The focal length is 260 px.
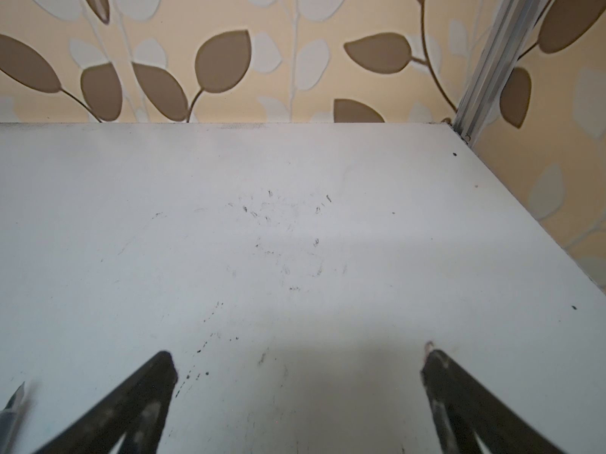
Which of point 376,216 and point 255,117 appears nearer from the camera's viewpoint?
point 376,216

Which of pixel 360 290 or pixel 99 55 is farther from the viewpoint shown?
pixel 99 55

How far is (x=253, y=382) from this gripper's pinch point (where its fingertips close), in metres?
0.095

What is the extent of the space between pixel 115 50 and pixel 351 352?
20.89 inches

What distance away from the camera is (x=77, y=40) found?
389 millimetres

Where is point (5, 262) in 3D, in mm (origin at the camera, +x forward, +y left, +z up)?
(235, 278, -31)

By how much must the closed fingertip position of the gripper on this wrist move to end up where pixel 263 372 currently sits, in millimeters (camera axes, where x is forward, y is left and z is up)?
(80, 25, -45)

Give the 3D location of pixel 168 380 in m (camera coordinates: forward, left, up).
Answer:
(0.092, 0.048, -0.051)

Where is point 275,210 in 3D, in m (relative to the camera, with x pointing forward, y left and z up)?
(0.288, 0.031, 0.018)

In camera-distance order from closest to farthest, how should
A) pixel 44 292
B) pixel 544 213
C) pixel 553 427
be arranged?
pixel 553 427
pixel 44 292
pixel 544 213

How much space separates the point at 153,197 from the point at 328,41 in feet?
1.114

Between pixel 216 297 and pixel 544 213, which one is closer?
pixel 216 297

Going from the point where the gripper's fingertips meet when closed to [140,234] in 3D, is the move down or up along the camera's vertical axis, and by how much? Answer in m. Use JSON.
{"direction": "up", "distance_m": 0.041}

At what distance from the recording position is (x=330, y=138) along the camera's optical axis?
40.5cm

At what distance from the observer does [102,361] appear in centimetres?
18.0

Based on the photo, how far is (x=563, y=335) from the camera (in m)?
0.197

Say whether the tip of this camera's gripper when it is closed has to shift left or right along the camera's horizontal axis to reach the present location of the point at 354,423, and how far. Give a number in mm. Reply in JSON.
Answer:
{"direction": "right", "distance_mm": 33}

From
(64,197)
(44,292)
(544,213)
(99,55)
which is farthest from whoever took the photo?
(99,55)

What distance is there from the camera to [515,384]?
0.174 m

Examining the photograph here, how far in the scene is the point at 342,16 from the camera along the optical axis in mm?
376

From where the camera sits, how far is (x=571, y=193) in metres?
0.310

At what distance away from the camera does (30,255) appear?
0.790ft

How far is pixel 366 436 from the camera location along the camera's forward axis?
0.503 ft

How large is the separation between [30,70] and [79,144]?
173mm

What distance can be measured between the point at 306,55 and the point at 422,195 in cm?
28.2

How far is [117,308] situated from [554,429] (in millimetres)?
310

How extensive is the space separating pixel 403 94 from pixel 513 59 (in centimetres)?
15.7
